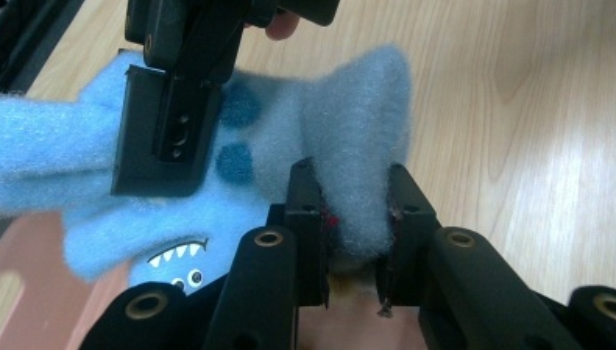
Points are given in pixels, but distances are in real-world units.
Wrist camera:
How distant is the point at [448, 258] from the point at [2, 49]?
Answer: About 2061mm.
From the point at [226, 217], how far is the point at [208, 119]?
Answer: About 29mm, straight-line.
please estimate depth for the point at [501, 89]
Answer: Depth: 231mm.
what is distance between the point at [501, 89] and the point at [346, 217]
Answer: About 206mm apart.
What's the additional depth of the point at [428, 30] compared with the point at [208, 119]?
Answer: By about 165mm.
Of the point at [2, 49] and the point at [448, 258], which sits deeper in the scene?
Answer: It's the point at [2, 49].
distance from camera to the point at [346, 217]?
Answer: It's 81mm away.
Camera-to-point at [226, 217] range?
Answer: Approximately 97mm.
